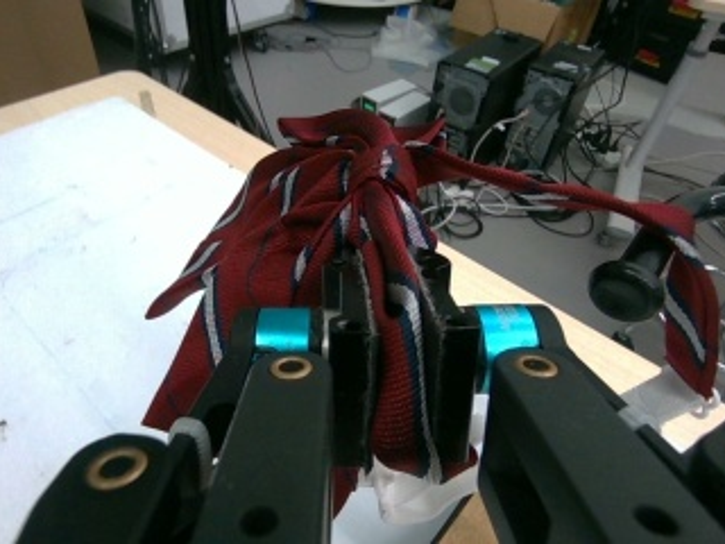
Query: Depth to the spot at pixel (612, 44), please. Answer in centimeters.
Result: approx. 238.1 cm
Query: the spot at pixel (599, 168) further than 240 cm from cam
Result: no
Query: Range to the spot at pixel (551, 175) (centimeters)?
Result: approx. 162.8 cm
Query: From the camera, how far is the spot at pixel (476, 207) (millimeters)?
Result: approx. 1520 mm
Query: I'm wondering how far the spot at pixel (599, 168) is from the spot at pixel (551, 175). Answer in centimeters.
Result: approx. 21.6 cm
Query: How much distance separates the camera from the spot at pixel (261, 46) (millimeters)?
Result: approx. 2256 mm
